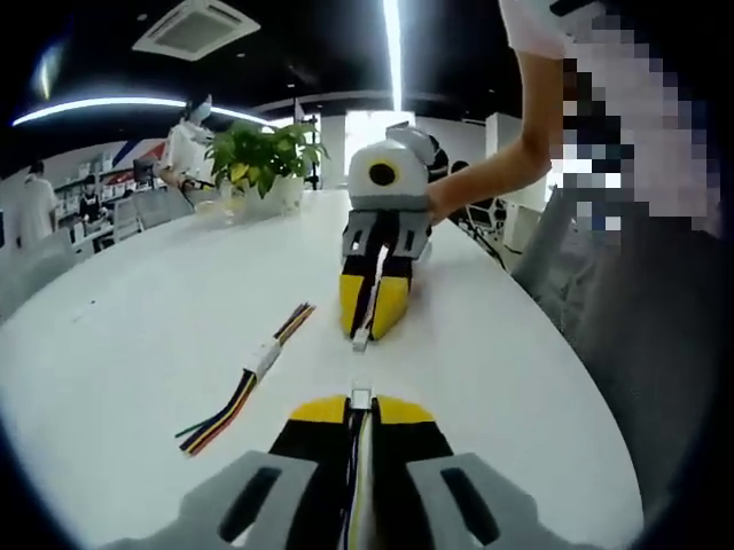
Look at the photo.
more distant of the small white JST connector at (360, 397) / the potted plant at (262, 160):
potted plant
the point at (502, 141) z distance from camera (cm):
357.4
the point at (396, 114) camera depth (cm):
441.8
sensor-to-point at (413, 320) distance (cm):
20.2
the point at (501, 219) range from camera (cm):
338.9
